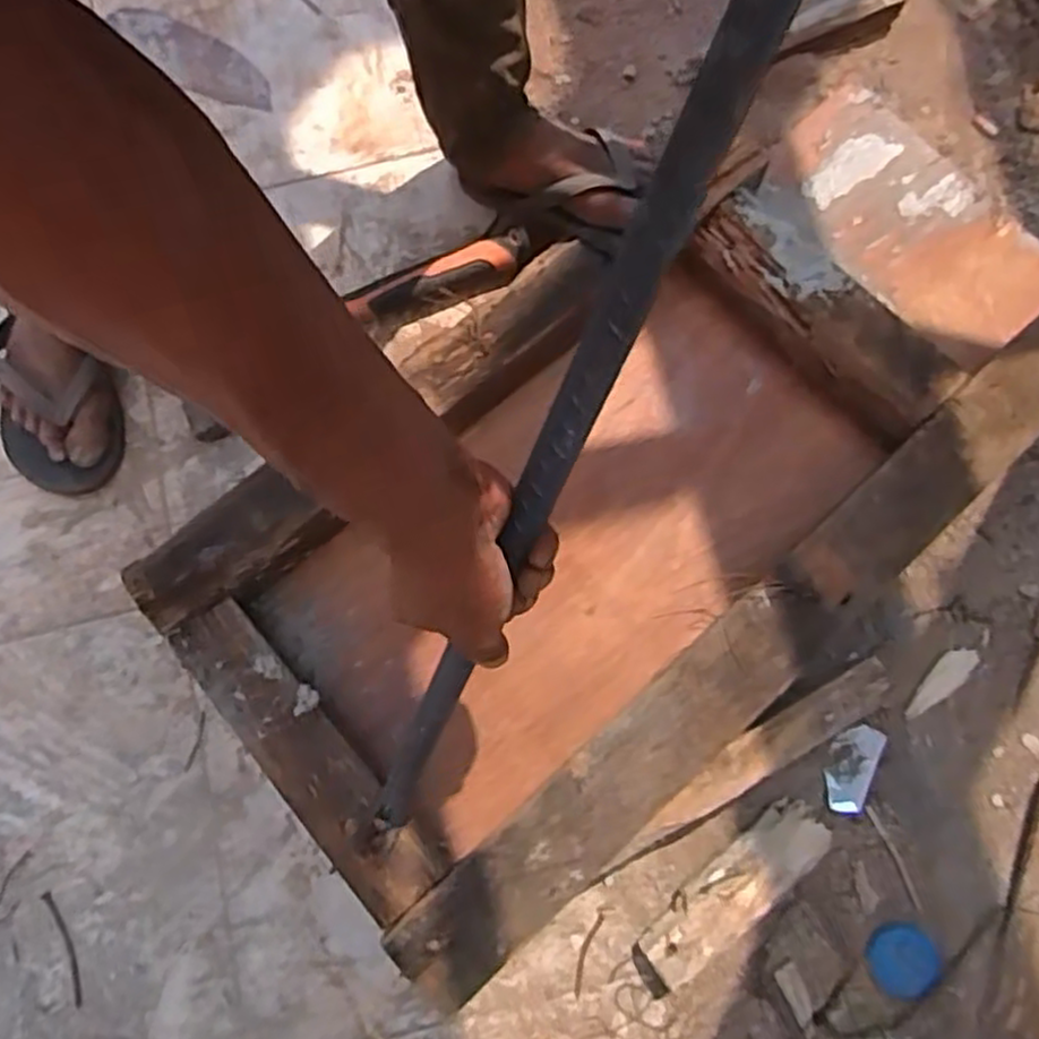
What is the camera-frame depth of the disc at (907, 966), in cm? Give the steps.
Edges: (901, 921), (901, 1000)
True size across the view ≈ 6.5 cm
Size in the image = 1000 - 921 = 79 px
Focal length ≈ 820 px
Distance from the camera = focal length * true size / size in the image = 820 * 6.5 / 79 = 67.5 cm
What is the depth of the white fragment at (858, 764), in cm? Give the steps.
Edges: (865, 724), (834, 813)
True size across the view ≈ 8.1 cm
Size in the image = sqrt((865 - 834)^2 + (813 - 724)^2) = 94 px
Distance from the camera = focal length * true size / size in the image = 820 * 8.1 / 94 = 70.7 cm
